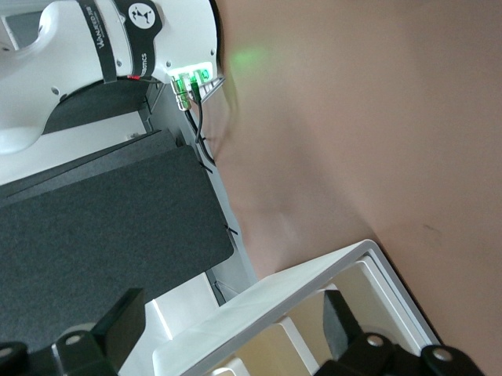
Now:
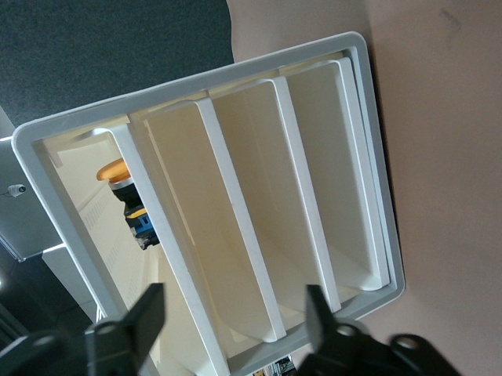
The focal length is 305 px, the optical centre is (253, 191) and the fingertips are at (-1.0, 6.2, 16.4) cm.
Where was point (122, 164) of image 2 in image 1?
out of view
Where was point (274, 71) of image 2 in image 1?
[325, 282]
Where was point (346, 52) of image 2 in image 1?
[366, 253]
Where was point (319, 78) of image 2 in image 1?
[352, 273]
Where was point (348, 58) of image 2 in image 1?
[368, 256]
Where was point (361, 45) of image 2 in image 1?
[374, 246]
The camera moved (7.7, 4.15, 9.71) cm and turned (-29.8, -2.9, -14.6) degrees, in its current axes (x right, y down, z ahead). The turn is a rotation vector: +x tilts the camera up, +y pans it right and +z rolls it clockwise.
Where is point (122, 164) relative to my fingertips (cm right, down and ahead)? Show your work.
Same point in image 1: out of view, so can't triangulate
Depth by eye ≈ 23.9 cm
Right of the camera = (x - centre x) · depth / focal length = (122 - 253) · 23.9 / 305 = -10.3 cm
Down from the camera = (y - centre y) · depth / focal length = (164 - 191) · 23.9 / 305 = -2.1 cm
Offset = (right, down, depth) - fingertips = (-10.3, -2.1, 23.9) - (-1.0, 6.2, 16.4) = (-9.3, -8.3, 7.5) cm
Between the fingers? no
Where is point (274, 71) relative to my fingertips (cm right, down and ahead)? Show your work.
Same point in image 1: (325, 282)
Lens distortion: small
Corrected for the turn = (325, 282) rotated by (29.8, 2.9, 14.6) degrees = (335, 139)
Shift in y = 139 - 71 = 68 px
Pixels from centre = 139 - 191 = -52 px
Depth = (focal length · move down - pixels from centre · move ahead) / shift = (305 · 4.15 - (-52) · 9.71) / 68 = (1265.75 - (-504.92)) / 68 = 1770.67 / 68 = 26.0 cm
Right of the camera = (x - centre x) · depth / focal length = (274 - 253) · 26.0 / 305 = 1.8 cm
Down from the camera = (y - centre y) · depth / focal length = (71 - 191) · 26.0 / 305 = -10.2 cm
Offset = (right, down, depth) - fingertips = (1.8, -10.2, 26.0) - (-1.0, 6.2, 16.4) = (2.8, -16.4, 9.6) cm
Between the fingers? no
